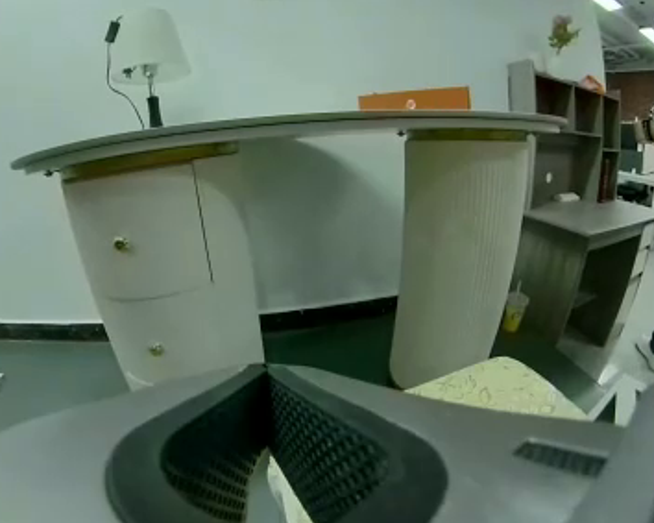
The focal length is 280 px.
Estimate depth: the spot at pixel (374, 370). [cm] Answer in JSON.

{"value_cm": 93.9}

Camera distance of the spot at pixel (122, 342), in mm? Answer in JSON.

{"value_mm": 471}

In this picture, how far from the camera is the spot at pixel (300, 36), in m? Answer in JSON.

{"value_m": 0.729}

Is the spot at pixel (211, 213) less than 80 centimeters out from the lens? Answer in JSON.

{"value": true}

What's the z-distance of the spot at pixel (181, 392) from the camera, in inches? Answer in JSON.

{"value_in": 3.2}

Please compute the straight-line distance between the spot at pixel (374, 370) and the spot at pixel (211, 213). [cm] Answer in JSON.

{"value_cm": 75.5}

